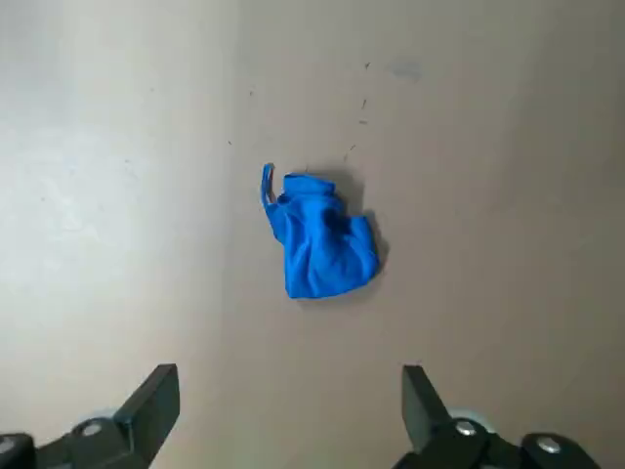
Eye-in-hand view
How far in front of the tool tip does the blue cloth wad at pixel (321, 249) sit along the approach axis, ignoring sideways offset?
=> ~24.9 cm
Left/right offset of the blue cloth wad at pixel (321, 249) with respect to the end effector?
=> Right by 1.6 cm
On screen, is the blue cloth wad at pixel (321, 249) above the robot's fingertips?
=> Yes
